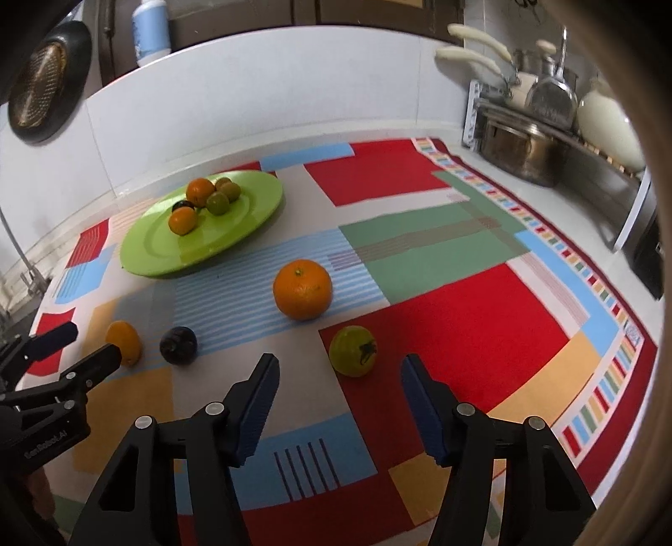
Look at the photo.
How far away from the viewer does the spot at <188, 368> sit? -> 155 mm
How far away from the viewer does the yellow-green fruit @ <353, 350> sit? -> 139 mm
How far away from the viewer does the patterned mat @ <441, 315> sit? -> 180 mm
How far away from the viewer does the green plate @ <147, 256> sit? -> 228 mm
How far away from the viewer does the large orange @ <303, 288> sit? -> 162 mm
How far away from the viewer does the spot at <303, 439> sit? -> 126 mm
